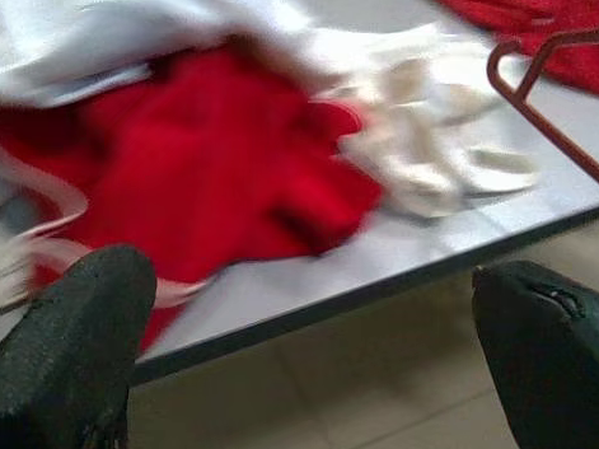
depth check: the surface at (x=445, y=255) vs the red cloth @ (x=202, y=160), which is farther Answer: surface at (x=445, y=255)
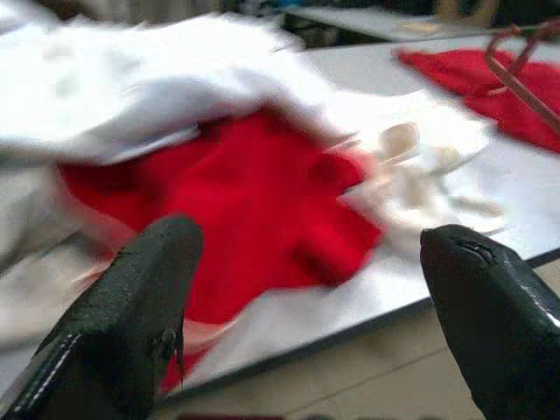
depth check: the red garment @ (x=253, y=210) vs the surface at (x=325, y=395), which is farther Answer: surface at (x=325, y=395)
